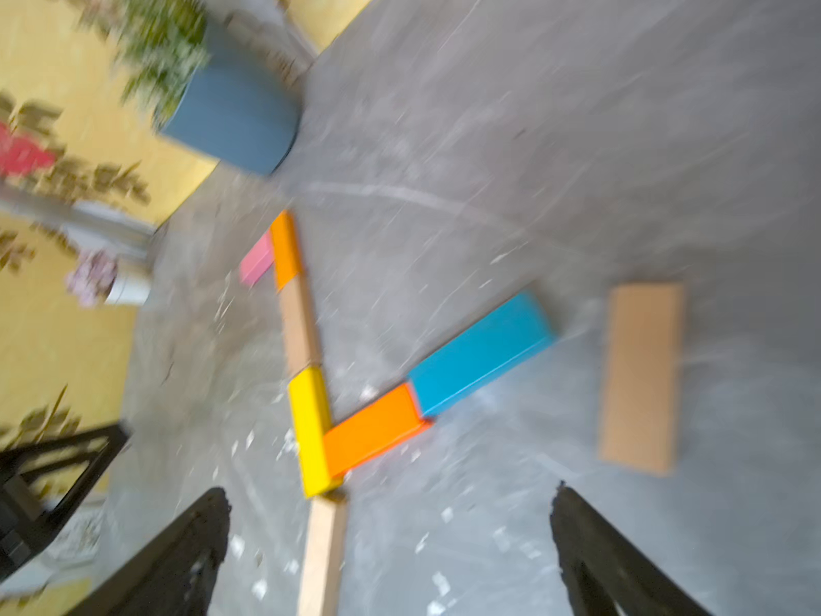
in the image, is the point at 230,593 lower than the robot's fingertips Yes.
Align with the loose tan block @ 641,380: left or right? Right, that's it.
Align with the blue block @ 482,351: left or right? Right, that's it.
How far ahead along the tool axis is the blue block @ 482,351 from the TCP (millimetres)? 108 mm more.
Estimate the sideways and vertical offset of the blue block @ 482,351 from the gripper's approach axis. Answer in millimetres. Move the gripper 56 mm right and 22 mm down.
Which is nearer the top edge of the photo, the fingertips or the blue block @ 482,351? The blue block @ 482,351 is closer to the top edge than the fingertips.
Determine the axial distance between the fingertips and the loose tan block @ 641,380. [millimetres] 63 mm more.
